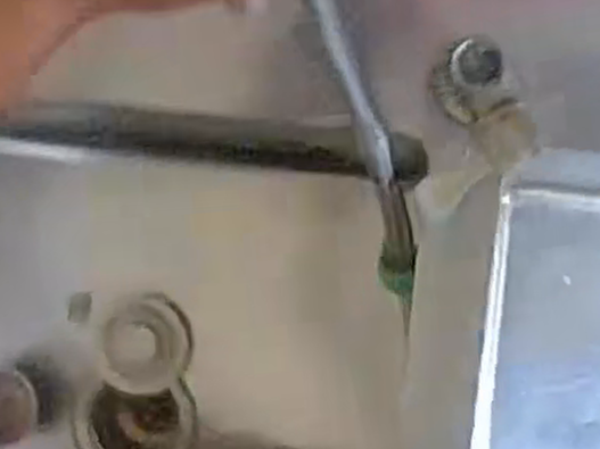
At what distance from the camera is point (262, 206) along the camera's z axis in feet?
3.222

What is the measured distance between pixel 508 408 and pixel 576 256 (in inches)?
5.60

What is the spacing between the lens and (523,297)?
748 millimetres

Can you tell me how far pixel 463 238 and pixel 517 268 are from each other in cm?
30.4

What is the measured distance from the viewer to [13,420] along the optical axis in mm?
808

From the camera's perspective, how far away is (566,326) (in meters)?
0.750

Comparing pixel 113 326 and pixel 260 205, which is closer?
pixel 113 326

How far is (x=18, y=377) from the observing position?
0.818m

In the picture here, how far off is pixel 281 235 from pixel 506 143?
1.872 feet

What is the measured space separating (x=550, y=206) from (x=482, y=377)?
155 mm

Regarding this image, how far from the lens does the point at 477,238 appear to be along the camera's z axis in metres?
0.458

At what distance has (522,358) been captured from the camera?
29.72 inches

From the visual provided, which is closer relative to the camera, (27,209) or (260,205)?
(27,209)

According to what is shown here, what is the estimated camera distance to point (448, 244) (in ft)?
1.508

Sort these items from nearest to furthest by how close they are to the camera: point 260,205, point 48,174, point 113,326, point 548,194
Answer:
point 548,194 < point 113,326 < point 48,174 < point 260,205

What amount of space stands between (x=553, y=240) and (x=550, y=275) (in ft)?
0.099

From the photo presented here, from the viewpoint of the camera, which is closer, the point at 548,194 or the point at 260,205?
the point at 548,194

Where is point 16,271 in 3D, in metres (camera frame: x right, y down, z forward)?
(-0.263, 0.043, 0.854)

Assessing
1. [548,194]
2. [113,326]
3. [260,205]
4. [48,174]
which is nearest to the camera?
[548,194]

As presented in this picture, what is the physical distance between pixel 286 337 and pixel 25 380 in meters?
0.285

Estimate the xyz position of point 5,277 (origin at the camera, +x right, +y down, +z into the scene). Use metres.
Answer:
(-0.270, 0.049, 0.844)

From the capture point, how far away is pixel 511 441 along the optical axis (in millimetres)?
759

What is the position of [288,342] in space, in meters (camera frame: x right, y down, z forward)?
(-0.012, 0.129, 0.986)
